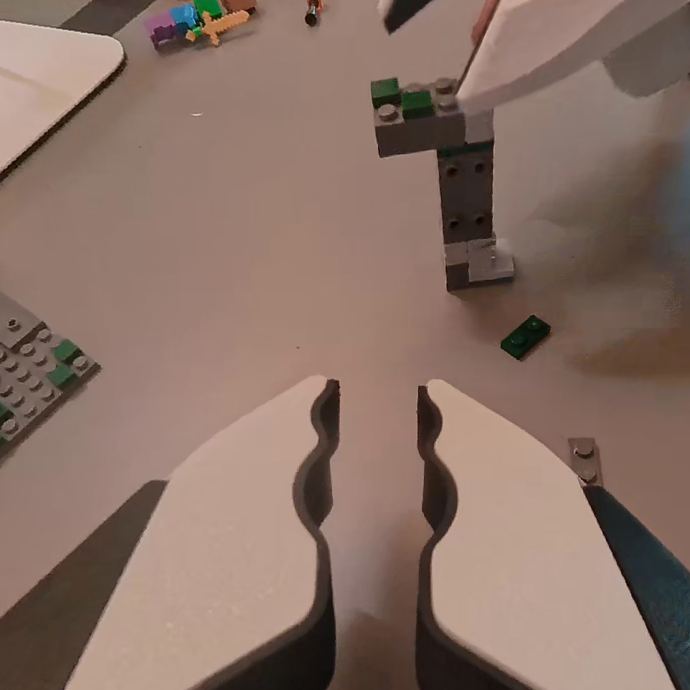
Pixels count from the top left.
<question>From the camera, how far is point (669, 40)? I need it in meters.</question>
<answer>Maybe 0.152 meters.</answer>
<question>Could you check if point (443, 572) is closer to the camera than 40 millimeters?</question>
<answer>no</answer>
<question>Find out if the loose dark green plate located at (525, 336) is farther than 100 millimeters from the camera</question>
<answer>yes</answer>
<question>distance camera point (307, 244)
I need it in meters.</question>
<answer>About 0.245 meters from the camera.</answer>
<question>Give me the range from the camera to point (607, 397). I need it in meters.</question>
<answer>About 0.175 meters.</answer>
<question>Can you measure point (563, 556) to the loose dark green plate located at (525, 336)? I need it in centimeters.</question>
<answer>I'd say 12.2 centimeters.</answer>
